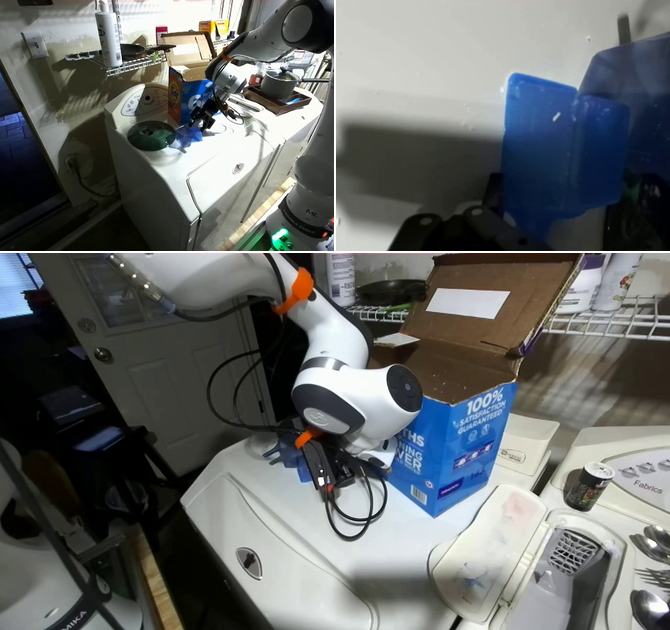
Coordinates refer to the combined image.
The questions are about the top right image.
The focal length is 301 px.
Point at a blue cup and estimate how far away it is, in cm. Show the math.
Position in the image: (557, 152)
Edge pixels: (502, 152), (622, 167)
Size in pixels = √((622 - 502)² + (167 - 152)²) = 121 px
Real size ≈ 6.5 cm
Depth = focal length · real size / size in pixels = 301 · 6.5 / 121 = 16.2 cm
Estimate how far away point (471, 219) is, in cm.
11.3
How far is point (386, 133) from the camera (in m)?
0.122
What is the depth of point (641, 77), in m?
0.193
